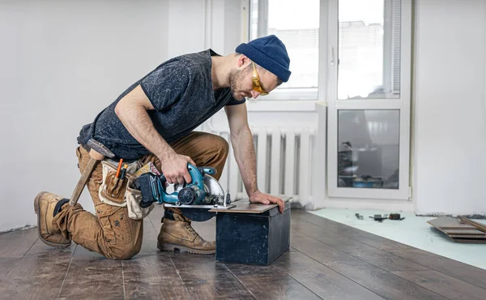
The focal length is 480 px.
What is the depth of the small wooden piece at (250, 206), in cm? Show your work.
Edge pixels: (209, 210), (289, 203)
Actual size ~ 31.7 cm
Apparent size = sqrt((289 - 209)**2 + (210 - 203)**2) = 80 px
Depth = focal length * actual size / apparent size = 480 * 31.7 / 80 = 190.2 cm
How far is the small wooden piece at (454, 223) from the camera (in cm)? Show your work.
Edge pixels: (426, 222), (475, 227)
Actual size ~ 29.9 cm
Apparent size = sqrt((475 - 426)**2 + (227 - 222)**2) = 49 px
Depth = focal length * actual size / apparent size = 480 * 29.9 / 49 = 292.9 cm
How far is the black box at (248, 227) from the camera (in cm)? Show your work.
Edge pixels: (215, 231), (290, 231)
Actual size ~ 29.8 cm
Apparent size = 290 - 215 = 75 px
Depth = focal length * actual size / apparent size = 480 * 29.8 / 75 = 190.7 cm
